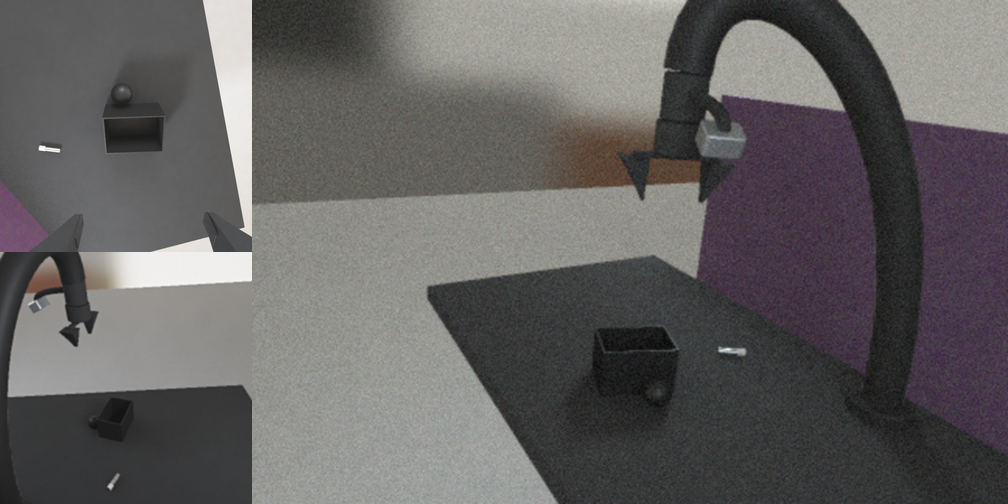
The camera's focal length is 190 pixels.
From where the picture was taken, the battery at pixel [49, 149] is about 40.6 centimetres away.
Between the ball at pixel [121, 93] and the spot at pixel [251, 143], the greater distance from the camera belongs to the spot at pixel [251, 143].
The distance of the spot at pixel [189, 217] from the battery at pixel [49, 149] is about 41.2 centimetres.
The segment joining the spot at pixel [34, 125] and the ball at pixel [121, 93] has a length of 20.3 centimetres.
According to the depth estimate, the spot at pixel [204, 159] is 43.8 centimetres from the camera.
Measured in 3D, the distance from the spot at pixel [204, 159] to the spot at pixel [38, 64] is 40.3 centimetres.
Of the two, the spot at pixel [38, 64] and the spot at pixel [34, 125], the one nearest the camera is the spot at pixel [38, 64].
